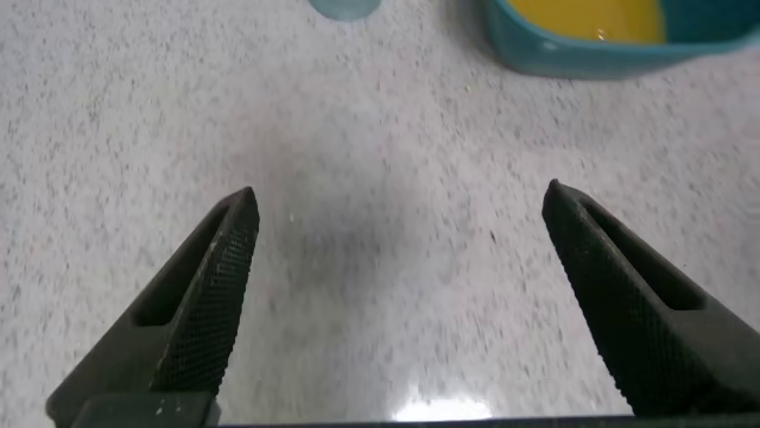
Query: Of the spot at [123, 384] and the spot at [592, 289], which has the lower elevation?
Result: spot at [592, 289]
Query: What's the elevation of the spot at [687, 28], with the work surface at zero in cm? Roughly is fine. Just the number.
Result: 3
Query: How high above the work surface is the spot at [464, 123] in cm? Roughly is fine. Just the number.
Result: 0
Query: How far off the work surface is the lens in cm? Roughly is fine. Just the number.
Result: 29
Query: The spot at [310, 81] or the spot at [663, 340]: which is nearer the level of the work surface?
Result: spot at [310, 81]
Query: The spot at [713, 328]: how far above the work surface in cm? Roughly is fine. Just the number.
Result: 21
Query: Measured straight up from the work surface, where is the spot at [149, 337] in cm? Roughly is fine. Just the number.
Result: 21
